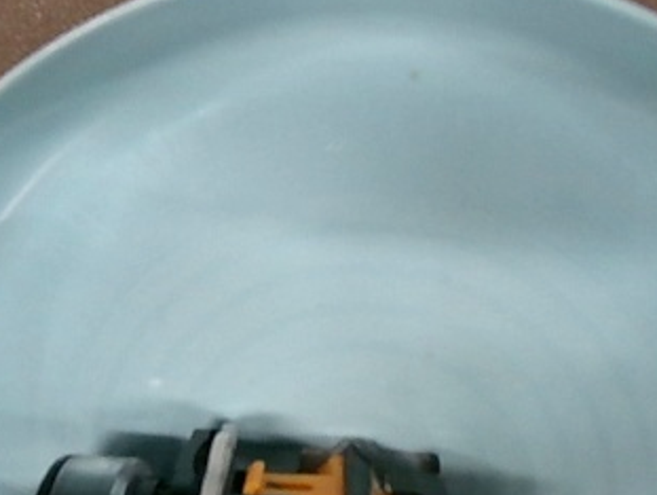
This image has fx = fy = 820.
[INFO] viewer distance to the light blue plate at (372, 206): 13 cm.
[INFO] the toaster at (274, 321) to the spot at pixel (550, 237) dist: No toaster in this image.
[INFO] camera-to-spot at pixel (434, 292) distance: 14 cm.
